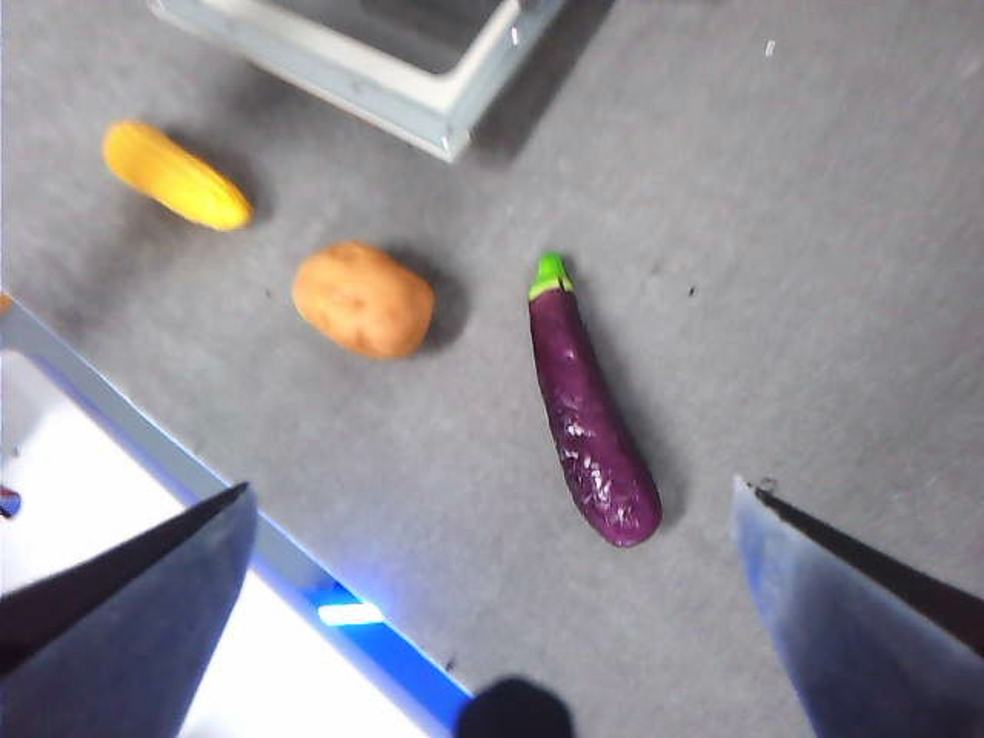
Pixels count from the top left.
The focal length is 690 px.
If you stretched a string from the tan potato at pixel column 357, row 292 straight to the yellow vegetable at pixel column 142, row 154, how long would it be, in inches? 8.6 in.
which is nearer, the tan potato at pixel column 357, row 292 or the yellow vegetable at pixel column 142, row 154 The tan potato.
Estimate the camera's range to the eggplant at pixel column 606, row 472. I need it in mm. 349 mm.
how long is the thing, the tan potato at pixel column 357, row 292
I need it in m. 0.085 m.
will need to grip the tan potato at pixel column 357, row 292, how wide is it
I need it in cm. 5.9 cm.
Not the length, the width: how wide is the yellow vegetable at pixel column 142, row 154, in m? 0.040 m.
